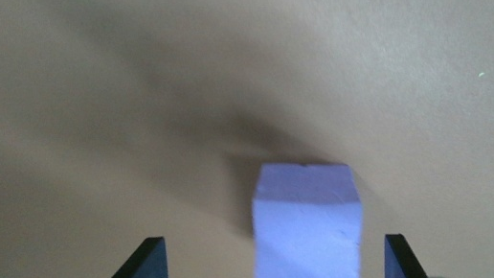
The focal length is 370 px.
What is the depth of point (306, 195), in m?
0.208
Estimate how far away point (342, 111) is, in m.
0.245
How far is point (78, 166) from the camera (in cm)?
25.2
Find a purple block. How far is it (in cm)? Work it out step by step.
Position in the image: (305, 206)
Endpoints: (255, 230), (360, 230)
Apparent size = 360 - 255 = 105 px
Actual size ≈ 5.7 cm
Depth = focal length * actual size / apparent size = 370 * 5.7 / 105 = 20.1 cm
